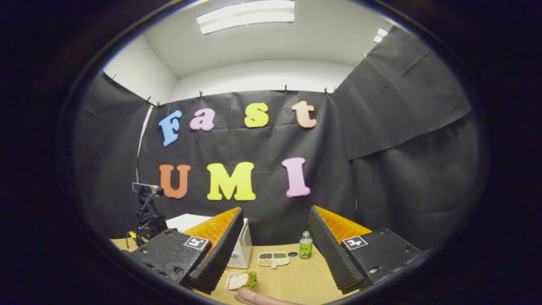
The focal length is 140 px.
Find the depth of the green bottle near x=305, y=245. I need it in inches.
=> 18.9 inches
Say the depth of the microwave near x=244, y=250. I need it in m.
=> 0.456 metres
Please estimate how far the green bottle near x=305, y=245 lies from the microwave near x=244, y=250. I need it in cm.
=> 28.2 centimetres
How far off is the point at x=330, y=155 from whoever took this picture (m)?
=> 0.963 metres
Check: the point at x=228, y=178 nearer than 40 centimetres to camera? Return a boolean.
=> false
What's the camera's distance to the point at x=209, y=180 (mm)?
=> 886 millimetres
